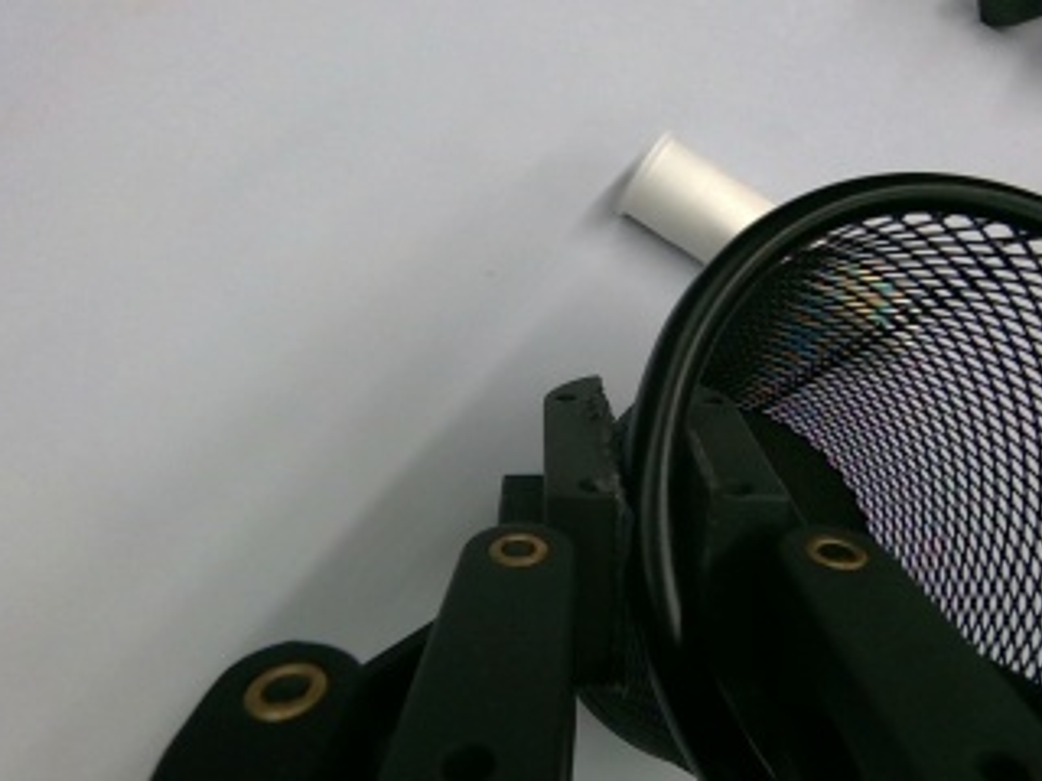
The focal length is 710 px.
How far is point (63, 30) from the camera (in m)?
0.210
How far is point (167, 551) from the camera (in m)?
0.167
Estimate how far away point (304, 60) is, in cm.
21.8
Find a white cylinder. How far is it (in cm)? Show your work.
Location: (691, 196)
Endpoints: (668, 241), (715, 167)
Size in pixels = √((715 − 668)² + (241 − 167)²) = 88 px
True size ≈ 2.4 cm
Depth = focal length × true size ÷ size in pixels = 710 × 2.4 ÷ 88 = 19.4 cm
